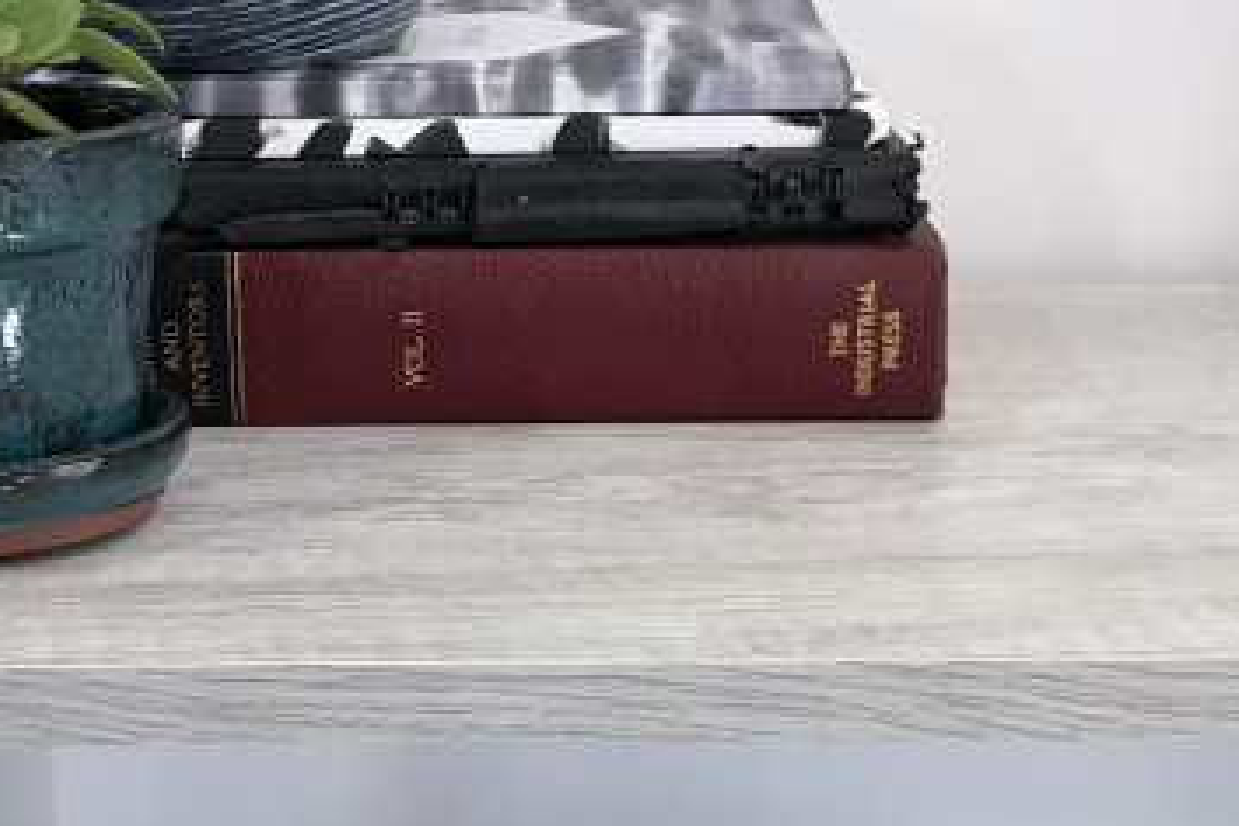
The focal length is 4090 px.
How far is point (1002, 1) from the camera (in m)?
0.96
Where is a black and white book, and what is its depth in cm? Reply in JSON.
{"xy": [568, 61], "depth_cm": 85.3}
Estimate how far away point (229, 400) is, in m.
0.83
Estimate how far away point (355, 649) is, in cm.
70.3
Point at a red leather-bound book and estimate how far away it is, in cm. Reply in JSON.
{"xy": [561, 334], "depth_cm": 81.9}
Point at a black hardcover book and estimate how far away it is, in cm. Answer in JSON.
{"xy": [540, 180], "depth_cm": 81.2}
